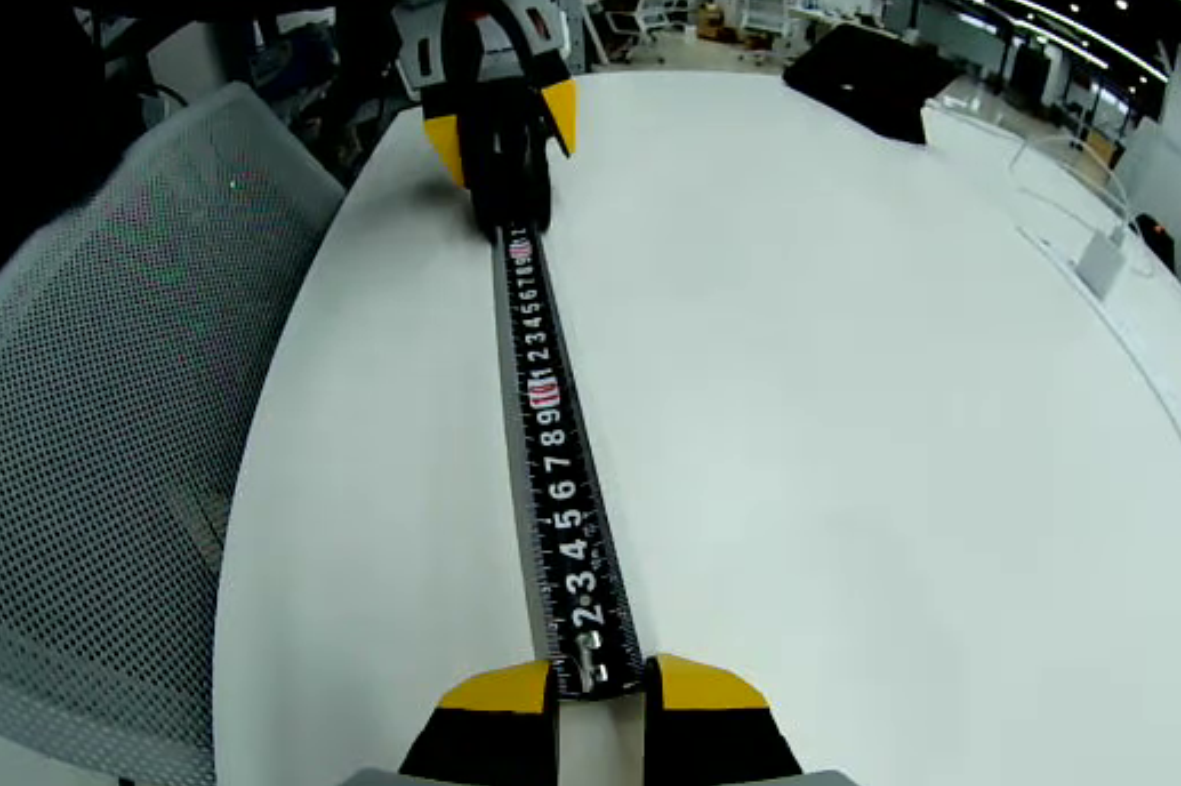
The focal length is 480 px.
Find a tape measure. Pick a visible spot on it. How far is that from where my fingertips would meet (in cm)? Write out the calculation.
Where the fingertips would meet: at (617, 645), depth ≈ 12.5 cm
Tape measure: at (569, 563), depth ≈ 13.4 cm
Forward = object depth − fingertip depth = 13.4 − 12.5 = 0.9 cm
Right of the fingertips ≈ -1.3 cm
Down from the fingertips ≈ -2.2 cm
Total distance = √(forward² + right² + down²) = √(0.9² + (-1.3)² + (-2.2)²) = 2.7 cm
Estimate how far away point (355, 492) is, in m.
0.167
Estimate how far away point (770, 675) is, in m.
0.125
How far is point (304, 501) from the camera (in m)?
0.164
